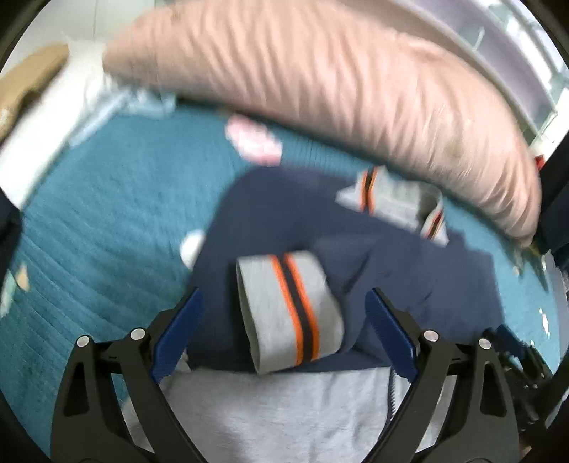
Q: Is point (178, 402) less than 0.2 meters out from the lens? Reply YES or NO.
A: YES
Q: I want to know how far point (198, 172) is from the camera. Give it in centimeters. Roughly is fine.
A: 22 centimeters
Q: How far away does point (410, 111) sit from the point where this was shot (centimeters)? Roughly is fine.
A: 22 centimeters
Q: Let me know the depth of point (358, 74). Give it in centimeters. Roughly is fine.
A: 21 centimeters
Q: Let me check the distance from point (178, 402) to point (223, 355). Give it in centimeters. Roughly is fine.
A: 5 centimeters
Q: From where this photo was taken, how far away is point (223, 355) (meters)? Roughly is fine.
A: 0.13 meters
